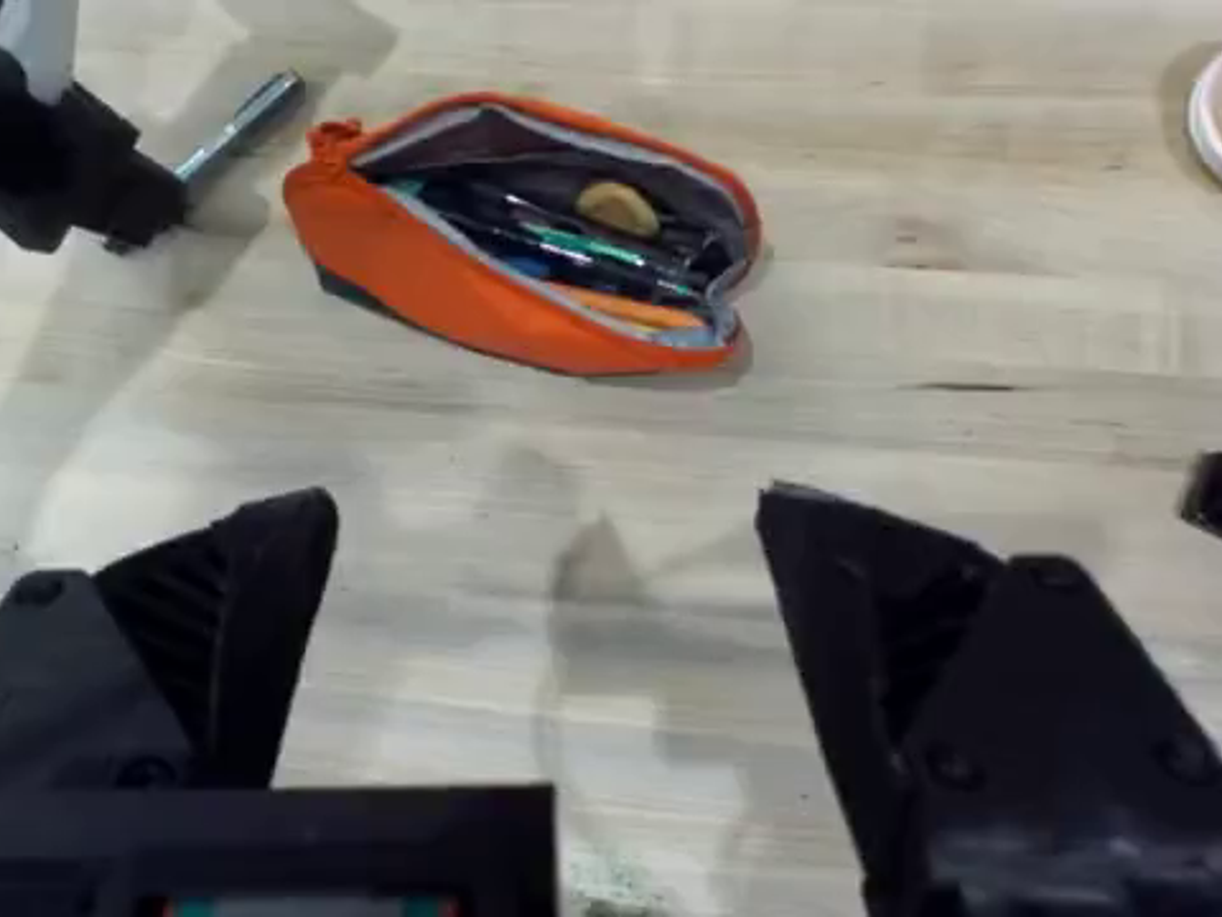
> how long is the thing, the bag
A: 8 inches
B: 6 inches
A
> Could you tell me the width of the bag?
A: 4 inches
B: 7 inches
A
